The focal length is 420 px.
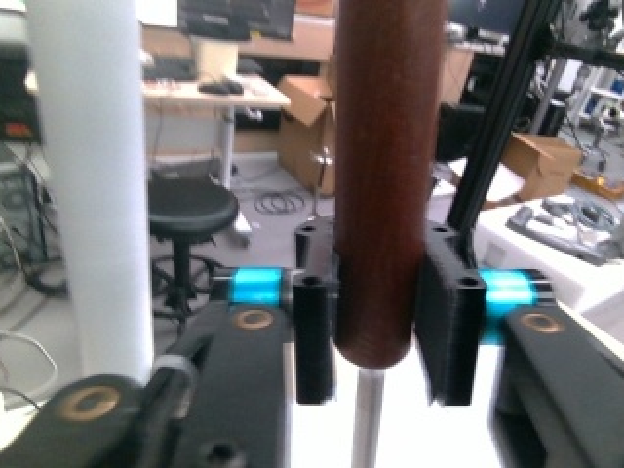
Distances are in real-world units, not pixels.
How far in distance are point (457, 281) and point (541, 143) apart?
9.789 ft

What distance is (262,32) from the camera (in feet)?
5.703

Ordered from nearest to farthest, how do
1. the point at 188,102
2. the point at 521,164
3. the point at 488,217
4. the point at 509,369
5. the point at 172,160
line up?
the point at 509,369 < the point at 188,102 < the point at 488,217 < the point at 172,160 < the point at 521,164

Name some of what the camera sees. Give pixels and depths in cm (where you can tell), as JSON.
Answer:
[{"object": "pole", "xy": [92, 176]}, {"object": "handle", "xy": [389, 176], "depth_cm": 8.3}]

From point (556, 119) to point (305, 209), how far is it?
2484 mm

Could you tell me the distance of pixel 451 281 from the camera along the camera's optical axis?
0.076m

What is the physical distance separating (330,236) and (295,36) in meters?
2.730

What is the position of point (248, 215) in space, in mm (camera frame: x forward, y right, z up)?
(2100, -309, 91)

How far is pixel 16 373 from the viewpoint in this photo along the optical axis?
1229 millimetres

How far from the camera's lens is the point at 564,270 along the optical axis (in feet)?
5.486

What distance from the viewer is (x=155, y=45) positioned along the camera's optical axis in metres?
1.639

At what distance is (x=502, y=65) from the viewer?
1.261m

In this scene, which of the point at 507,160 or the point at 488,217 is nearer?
the point at 488,217

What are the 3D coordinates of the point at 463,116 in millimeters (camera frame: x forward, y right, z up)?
(2984, 1084, 846)

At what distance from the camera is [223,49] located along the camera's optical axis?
154.7cm

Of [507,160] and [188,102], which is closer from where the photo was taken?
[188,102]

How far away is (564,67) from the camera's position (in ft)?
10.136

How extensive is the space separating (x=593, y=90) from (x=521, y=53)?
4.326 m
